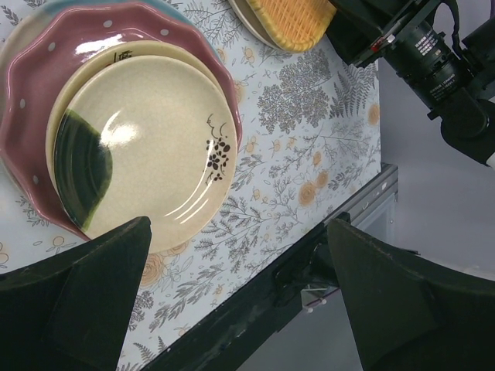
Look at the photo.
the plate near column 147, row 143 left or right of hand = left
the plate near column 147, row 143 forward offset from the gripper tips along the gripper's axis (centimetres) = 9.5
